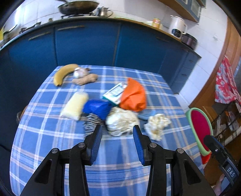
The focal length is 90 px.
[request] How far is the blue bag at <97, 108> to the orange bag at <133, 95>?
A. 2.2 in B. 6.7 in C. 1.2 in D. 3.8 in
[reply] D.
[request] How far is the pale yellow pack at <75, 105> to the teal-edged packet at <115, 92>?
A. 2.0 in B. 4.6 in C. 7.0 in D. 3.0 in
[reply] B.
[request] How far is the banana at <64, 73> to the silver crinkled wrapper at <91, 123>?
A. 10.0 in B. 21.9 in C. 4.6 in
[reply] A.
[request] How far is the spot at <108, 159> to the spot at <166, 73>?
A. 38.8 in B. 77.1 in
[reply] A.
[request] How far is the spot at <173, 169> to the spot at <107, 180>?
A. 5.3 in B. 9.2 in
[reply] A.
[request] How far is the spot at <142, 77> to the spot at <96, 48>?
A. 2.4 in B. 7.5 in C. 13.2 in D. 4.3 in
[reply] C.
